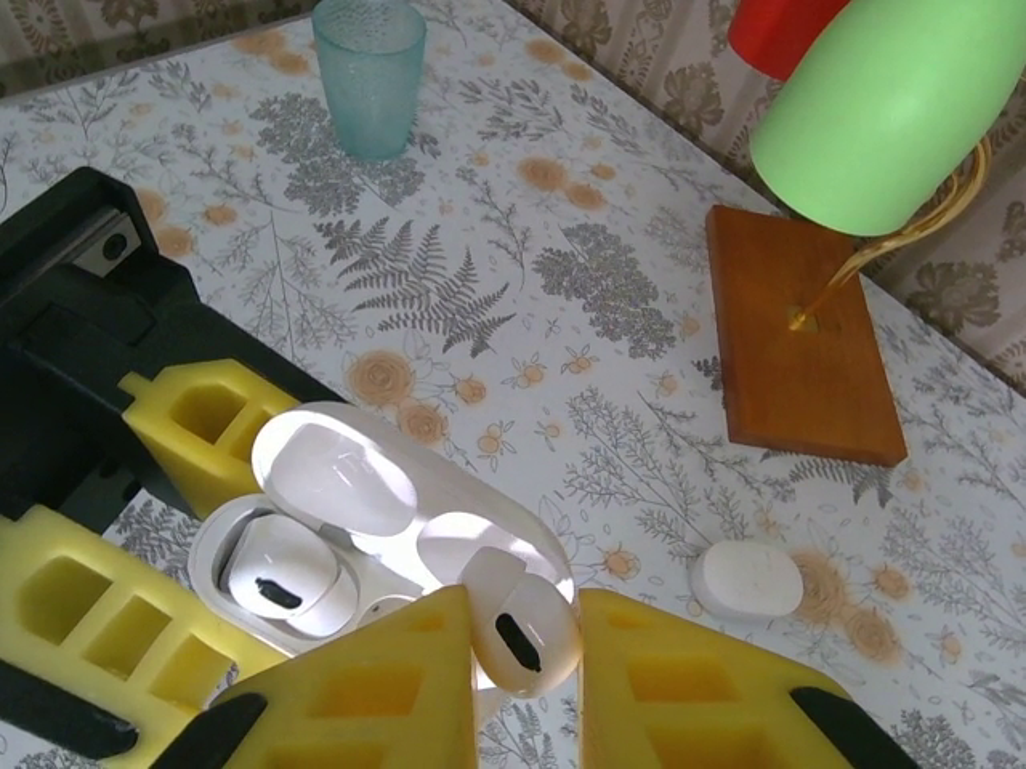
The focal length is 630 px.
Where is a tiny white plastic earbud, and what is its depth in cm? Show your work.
Pixel: (525, 632)
Edge pixels: (463, 572), (567, 676)
Apparent size = √((567 - 463)² + (676 - 572)²) = 147 px
True size ≈ 2.1 cm
Depth = focal length · true size / apparent size = 630 · 2.1 / 147 = 9.0 cm
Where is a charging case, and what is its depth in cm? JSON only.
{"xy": [404, 519], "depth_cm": 10.6}
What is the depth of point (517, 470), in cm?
38.0
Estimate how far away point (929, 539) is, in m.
0.406
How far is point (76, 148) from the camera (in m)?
0.450
